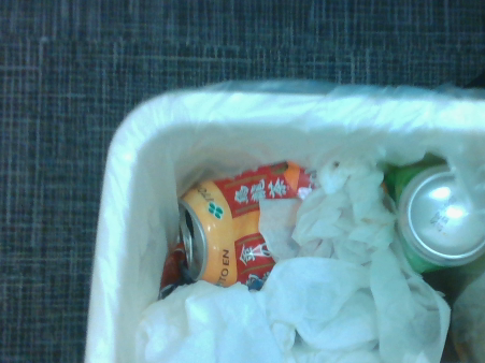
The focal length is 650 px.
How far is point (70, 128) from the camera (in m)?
0.693
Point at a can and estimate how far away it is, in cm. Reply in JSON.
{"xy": [442, 232], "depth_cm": 36.0}
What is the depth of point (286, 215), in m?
0.423
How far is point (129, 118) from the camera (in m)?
0.307
